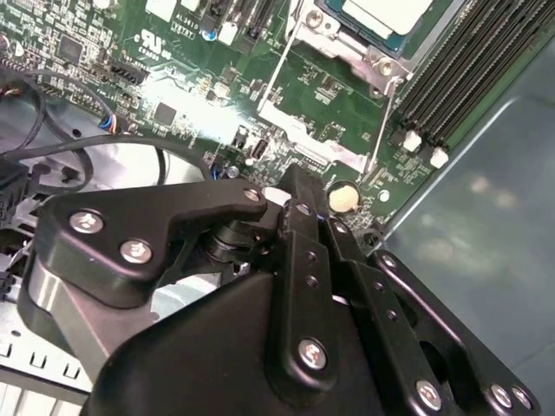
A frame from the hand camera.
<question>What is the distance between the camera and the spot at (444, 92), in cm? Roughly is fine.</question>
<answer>The camera sees the spot at (444, 92) at a depth of 19 centimeters.</answer>
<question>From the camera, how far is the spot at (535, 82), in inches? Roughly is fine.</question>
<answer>Seen from the camera, the spot at (535, 82) lies at a depth of 7 inches.</answer>
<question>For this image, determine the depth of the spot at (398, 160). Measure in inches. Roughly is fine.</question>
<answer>The spot at (398, 160) appears at a camera distance of 9 inches.</answer>
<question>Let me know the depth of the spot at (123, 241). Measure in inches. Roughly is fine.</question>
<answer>Looking through the camera, the spot at (123, 241) is about 3 inches away.</answer>
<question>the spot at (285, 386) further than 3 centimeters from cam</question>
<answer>Yes.</answer>
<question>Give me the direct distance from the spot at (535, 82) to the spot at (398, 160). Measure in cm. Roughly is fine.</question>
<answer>The Euclidean distance from the spot at (535, 82) to the spot at (398, 160) measures 8 centimeters.</answer>
